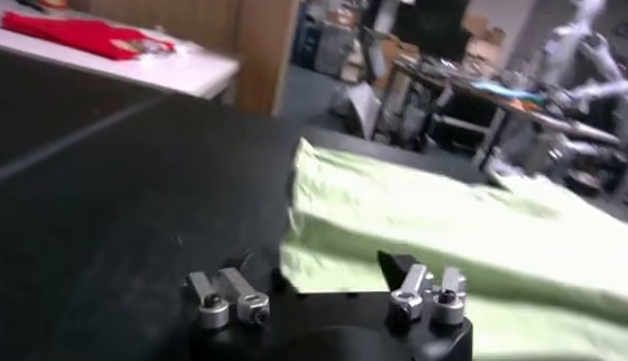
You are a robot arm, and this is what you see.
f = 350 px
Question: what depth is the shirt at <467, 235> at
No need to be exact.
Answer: Depth: 36 cm.

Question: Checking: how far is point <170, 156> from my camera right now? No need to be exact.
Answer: 37 cm, roughly.

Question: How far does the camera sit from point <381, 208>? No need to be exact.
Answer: Its depth is about 37 cm.

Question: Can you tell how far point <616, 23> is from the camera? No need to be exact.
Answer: Approximately 677 cm.

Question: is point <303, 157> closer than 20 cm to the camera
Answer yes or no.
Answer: No.

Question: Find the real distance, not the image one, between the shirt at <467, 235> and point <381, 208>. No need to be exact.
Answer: Close to 9 cm.

